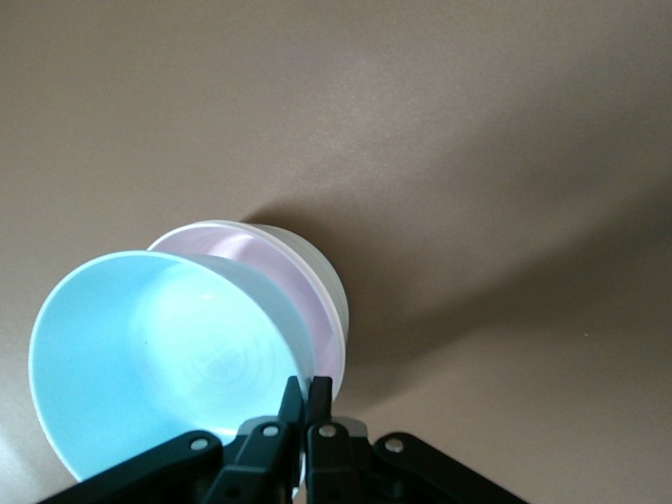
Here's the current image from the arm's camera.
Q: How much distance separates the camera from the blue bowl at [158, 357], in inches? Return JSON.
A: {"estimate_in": 7.8}
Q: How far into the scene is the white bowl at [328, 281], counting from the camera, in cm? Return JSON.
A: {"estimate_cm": 21.3}
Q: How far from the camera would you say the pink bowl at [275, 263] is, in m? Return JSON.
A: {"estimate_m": 0.220}
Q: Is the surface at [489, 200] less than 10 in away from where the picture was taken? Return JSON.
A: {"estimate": true}
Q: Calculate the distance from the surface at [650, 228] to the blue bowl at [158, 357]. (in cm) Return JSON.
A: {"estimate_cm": 23.5}
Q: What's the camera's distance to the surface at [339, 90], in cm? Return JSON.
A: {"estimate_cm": 20.9}
